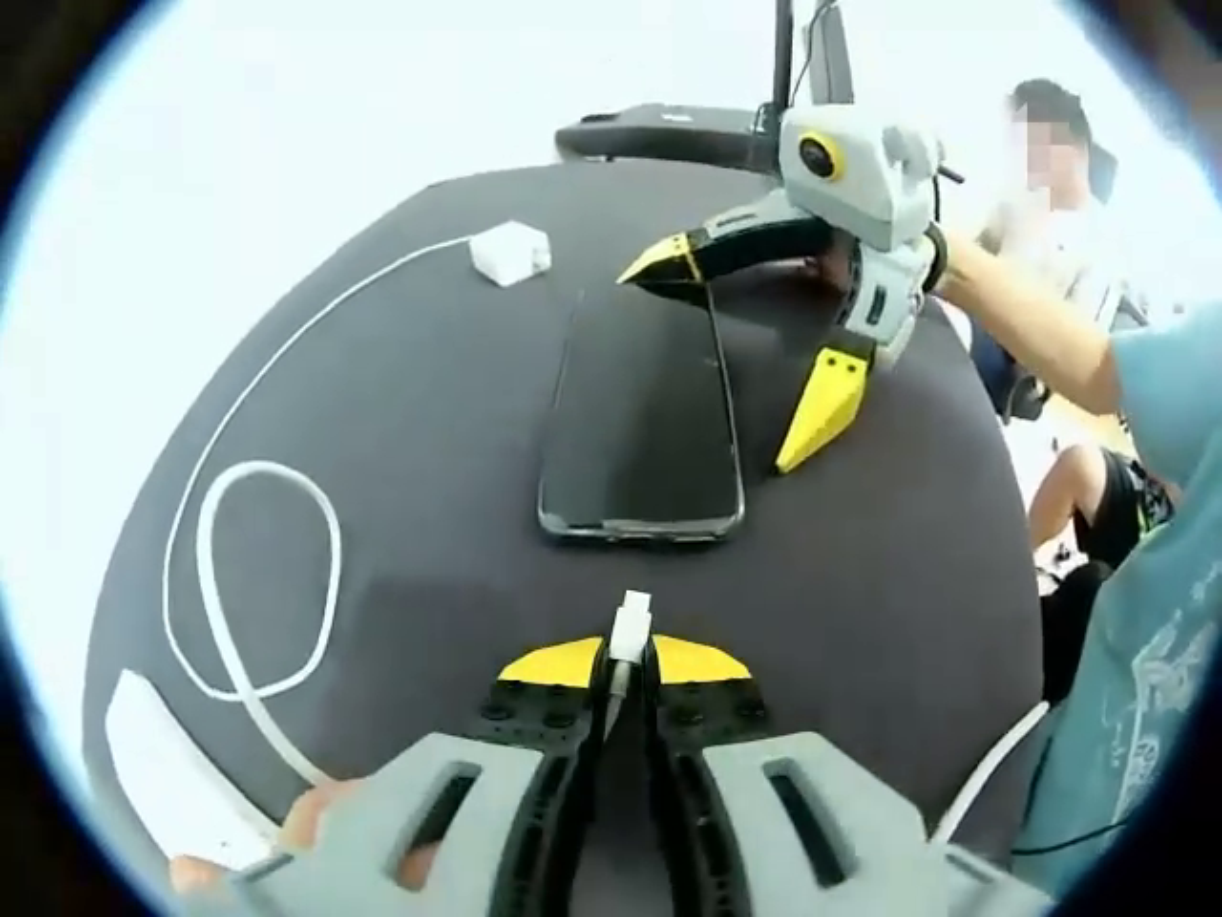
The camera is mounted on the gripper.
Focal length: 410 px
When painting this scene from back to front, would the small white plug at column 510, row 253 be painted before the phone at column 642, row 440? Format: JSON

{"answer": "yes"}

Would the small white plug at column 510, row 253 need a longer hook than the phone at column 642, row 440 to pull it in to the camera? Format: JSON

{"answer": "yes"}

